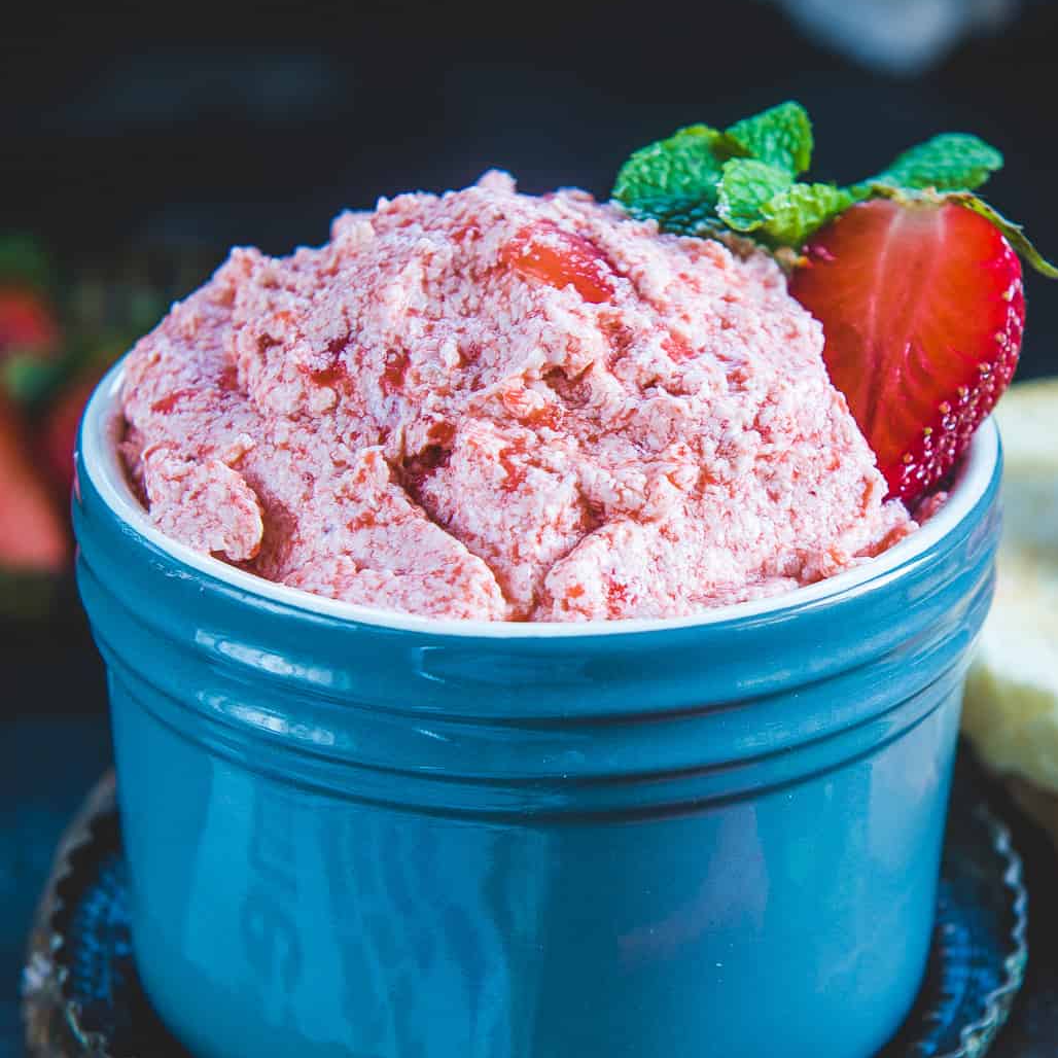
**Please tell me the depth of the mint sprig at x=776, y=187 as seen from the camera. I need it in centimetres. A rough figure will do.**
31 centimetres

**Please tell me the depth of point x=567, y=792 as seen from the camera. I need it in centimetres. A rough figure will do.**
28 centimetres

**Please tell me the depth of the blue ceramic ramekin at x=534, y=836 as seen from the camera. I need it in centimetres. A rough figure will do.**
28 centimetres

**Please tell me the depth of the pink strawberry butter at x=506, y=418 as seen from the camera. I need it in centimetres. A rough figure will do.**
29 centimetres

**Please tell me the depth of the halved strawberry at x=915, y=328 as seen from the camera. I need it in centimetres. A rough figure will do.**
31 centimetres

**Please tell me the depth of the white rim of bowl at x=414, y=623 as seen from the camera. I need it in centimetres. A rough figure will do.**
28 centimetres

